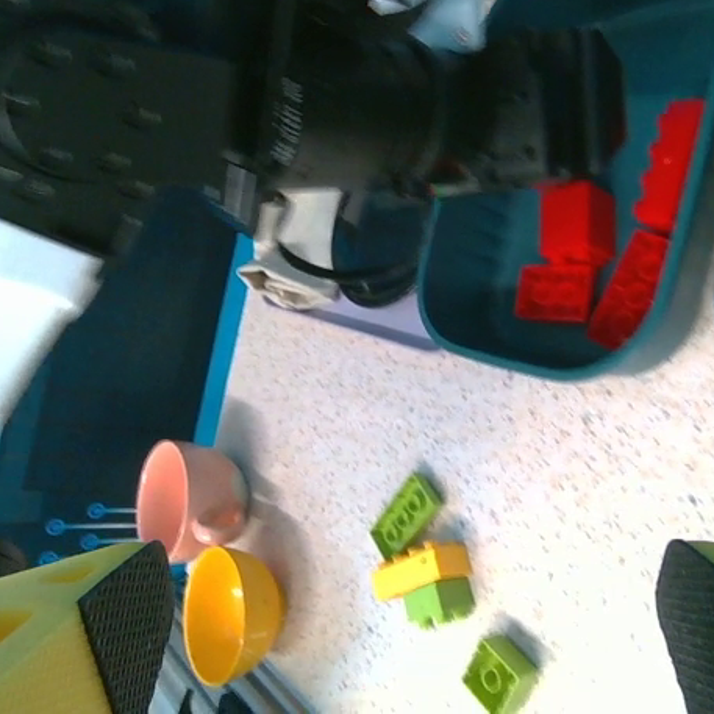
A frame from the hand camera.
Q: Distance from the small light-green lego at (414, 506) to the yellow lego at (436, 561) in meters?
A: From the yellow lego at (436, 561) to the small light-green lego at (414, 506) it is 0.057 m.
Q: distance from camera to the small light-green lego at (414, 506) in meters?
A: The distance from the camera to the small light-green lego at (414, 506) is 0.434 m.
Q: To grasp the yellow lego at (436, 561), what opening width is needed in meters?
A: The breadth of the yellow lego at (436, 561) is about 0.023 m.
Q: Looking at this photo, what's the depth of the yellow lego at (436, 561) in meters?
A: Along the camera's viewing axis, the yellow lego at (436, 561) is 0.382 m out.
